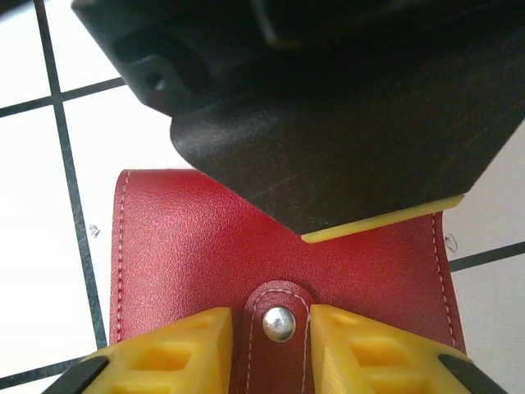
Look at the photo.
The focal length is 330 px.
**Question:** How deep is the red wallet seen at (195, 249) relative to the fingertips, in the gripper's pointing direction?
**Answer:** 1.2 centimetres in the pointing direction.

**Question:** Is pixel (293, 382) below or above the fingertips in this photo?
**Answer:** In the photo, pixel (293, 382) is below the fingertips.

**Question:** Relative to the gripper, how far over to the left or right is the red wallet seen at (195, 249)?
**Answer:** Estimate: 2.2 centimetres left.

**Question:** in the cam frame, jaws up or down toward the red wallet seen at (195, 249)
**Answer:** In the picture, up.

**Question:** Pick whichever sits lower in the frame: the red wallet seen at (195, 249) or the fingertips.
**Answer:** The fingertips are lower in the frame.

